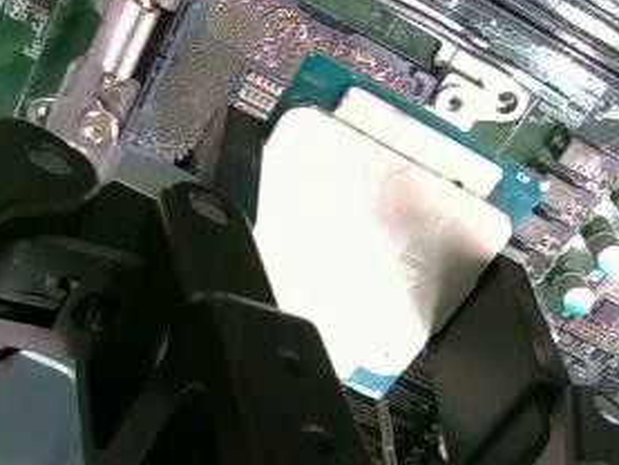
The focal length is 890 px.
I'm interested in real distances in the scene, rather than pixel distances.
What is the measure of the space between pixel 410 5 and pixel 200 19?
1.84 inches

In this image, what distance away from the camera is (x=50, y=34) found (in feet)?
0.673

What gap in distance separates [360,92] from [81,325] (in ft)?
0.190

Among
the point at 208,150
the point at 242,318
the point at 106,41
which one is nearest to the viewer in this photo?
the point at 242,318

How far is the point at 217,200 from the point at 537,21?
0.371 feet

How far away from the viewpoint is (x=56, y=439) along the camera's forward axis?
0.731 ft

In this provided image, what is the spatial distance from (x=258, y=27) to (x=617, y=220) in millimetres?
103

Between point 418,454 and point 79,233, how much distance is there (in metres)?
0.166

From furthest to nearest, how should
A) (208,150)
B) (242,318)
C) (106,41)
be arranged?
(106,41), (208,150), (242,318)

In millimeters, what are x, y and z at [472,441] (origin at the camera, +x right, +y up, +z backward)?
(25, -33, -137)

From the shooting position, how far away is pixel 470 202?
147 millimetres

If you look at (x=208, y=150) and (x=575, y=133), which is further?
(x=575, y=133)

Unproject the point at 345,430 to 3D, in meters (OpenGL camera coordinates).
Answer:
(0.003, -0.019, -0.083)

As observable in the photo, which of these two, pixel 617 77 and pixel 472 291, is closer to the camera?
pixel 472 291

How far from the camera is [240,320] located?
0.090 metres

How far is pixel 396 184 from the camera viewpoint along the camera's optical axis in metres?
0.145

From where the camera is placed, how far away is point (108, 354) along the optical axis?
0.111 metres

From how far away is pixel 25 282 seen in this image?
0.104 meters

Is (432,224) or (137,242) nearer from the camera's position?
(137,242)

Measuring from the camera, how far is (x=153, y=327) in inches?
4.22

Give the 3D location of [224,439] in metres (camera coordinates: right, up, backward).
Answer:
(-0.008, -0.019, -0.080)

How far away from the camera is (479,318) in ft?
0.494
